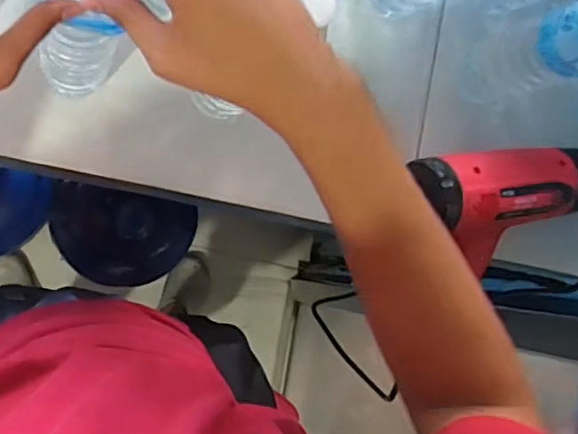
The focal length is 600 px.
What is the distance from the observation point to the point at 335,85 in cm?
31.8

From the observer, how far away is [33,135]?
50.3 centimetres

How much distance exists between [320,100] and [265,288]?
1.160 m

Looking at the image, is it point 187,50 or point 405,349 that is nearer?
point 187,50

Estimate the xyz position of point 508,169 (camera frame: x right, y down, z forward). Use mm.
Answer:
(179, -40, 590)

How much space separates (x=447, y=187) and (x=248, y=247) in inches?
35.71

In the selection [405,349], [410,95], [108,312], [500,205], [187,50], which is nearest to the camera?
[187,50]

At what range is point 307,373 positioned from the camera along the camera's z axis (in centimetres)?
144.4

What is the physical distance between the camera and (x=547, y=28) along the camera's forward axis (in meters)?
0.563

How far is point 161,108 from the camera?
1.816 feet

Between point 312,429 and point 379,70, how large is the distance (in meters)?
1.019

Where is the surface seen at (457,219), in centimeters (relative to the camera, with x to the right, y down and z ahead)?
(13.5, 0.3, 57.0)

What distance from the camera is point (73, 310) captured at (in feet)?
1.719

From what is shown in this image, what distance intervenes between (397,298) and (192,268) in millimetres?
1031

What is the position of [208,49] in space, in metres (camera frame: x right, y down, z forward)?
(-0.042, -0.083, 0.301)

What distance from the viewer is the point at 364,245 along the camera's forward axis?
0.350 meters

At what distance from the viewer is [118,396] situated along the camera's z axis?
0.343 m

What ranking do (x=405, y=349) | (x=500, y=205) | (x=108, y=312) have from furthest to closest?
(x=500, y=205)
(x=108, y=312)
(x=405, y=349)

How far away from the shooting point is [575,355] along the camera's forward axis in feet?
2.720

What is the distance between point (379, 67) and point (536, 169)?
16.8 cm

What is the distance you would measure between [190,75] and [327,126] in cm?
7.4

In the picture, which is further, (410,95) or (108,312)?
(410,95)

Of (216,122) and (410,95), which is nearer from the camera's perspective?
(216,122)
